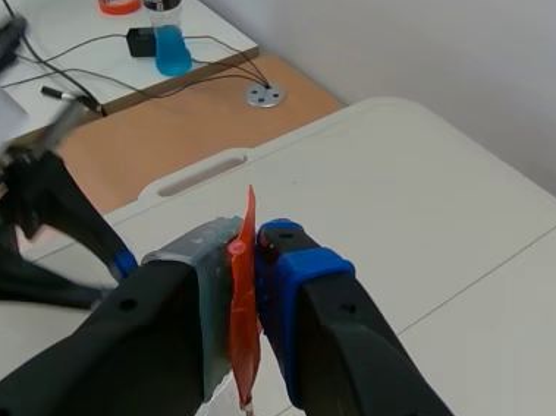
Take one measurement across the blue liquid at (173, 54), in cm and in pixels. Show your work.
True size ≈ 9.2 cm
Edges: (173, 25), (173, 75)
Size in the image = 75 - 25 = 50 px
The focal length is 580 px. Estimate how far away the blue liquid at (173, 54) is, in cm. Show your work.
Depth = focal length · true size / size in the image = 580 · 9.2 / 50 = 106.7 cm
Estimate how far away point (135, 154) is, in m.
0.963
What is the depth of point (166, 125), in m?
1.017
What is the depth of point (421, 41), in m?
0.832
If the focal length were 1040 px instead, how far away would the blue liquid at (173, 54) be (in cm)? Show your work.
Depth = focal length · true size / size in the image = 1040 · 9.2 / 50 = 191.4 cm
